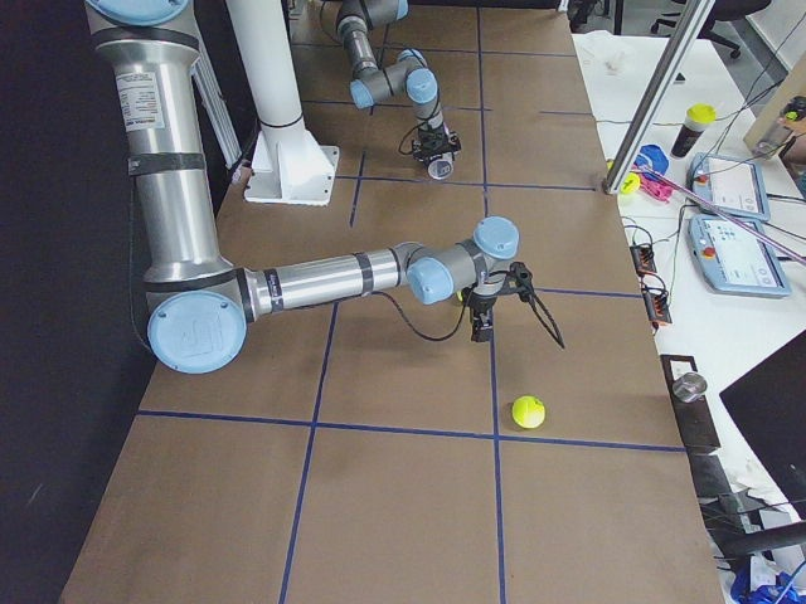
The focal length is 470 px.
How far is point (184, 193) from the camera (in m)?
0.583
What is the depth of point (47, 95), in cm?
79.4
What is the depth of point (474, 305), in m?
0.922
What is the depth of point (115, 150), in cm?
99.7
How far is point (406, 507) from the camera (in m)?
0.926
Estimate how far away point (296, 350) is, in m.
1.122
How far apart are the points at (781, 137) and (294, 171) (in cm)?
166.9
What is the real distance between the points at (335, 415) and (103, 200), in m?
0.671
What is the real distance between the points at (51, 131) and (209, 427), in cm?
63.9
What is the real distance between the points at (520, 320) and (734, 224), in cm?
83.6
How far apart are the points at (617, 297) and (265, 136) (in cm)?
107.6
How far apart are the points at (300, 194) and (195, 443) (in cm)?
76.0
